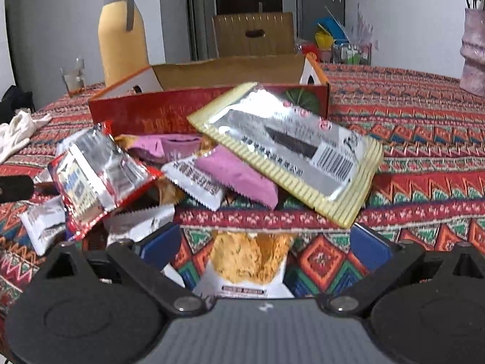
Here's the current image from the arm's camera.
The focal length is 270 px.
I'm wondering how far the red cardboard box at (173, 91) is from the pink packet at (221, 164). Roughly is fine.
14 cm
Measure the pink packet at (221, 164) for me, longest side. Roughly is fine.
7 cm
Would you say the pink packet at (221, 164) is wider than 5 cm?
no
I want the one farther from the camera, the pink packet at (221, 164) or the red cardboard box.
the red cardboard box
